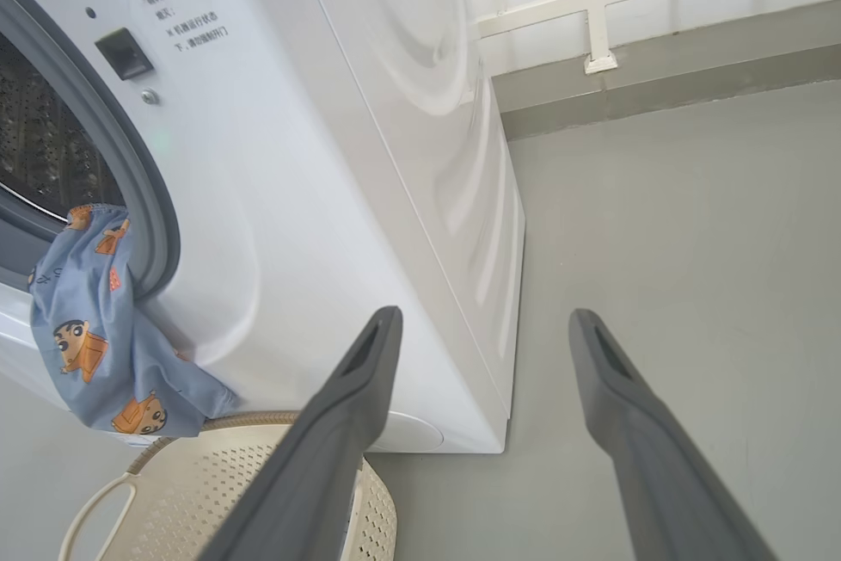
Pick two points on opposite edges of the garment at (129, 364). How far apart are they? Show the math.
Actual size ≈ 20.0 cm
Edges: (56, 239), (171, 435)
Apparent size = √((171 - 56)² + (435 - 239)²) = 227 px
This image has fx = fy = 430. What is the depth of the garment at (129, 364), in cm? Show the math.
Distance = focal length × actual size / apparent size = 430 × 20.0 / 227 = 37.9 cm
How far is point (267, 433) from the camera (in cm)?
44.1
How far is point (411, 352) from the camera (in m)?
0.321
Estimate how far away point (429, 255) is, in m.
0.307
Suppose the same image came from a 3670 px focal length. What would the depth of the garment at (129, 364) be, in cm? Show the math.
Distance = focal length × actual size / apparent size = 3670 × 20.0 / 227 = 323.3 cm
